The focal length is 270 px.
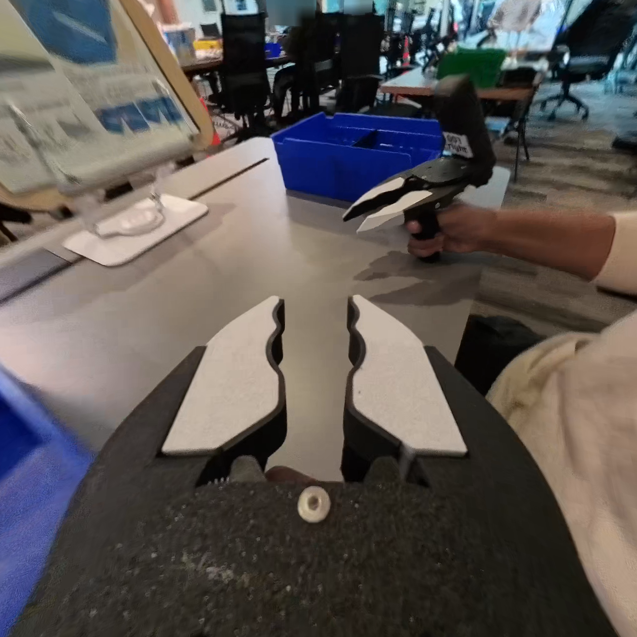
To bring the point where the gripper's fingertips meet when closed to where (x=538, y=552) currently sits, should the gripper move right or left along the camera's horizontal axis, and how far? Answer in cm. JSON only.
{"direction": "right", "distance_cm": 4.0}

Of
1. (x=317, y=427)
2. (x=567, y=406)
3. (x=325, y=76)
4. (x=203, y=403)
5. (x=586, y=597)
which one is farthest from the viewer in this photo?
(x=325, y=76)

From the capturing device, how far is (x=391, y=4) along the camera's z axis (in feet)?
9.56

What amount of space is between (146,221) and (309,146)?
1.109ft

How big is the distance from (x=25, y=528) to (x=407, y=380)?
32.1cm

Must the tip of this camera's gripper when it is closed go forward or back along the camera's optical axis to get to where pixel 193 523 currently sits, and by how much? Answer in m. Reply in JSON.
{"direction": "back", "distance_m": 0.097}

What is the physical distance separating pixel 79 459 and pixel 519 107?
215.4 centimetres

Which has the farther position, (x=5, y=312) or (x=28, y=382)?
(x=5, y=312)

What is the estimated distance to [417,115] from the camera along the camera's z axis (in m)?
2.00

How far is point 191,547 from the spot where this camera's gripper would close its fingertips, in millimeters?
112

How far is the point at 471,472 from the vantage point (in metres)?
0.06

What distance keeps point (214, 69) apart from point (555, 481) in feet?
11.05

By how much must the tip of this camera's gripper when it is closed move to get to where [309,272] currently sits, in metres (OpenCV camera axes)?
(-0.012, -0.059, 0.257)

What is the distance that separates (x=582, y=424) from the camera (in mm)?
259

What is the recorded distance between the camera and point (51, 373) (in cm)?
30.5

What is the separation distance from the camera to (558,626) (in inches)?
1.45

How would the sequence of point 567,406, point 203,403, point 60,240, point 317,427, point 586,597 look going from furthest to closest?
point 60,240 > point 567,406 > point 317,427 > point 203,403 > point 586,597

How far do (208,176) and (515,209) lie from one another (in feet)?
2.16

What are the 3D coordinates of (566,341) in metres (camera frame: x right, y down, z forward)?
(0.363, 0.033, 0.392)

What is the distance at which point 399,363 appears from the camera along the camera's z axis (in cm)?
8.6

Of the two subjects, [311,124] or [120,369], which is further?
[311,124]

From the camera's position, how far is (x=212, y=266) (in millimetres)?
422

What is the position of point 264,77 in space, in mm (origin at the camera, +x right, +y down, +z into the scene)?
(-530, -2371, 2625)

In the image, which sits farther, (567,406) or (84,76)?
(84,76)

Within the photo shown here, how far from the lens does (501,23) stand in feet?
5.74

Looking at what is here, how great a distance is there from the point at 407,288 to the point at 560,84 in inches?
236.12

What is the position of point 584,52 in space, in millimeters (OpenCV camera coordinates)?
(2964, -2964, 2978)
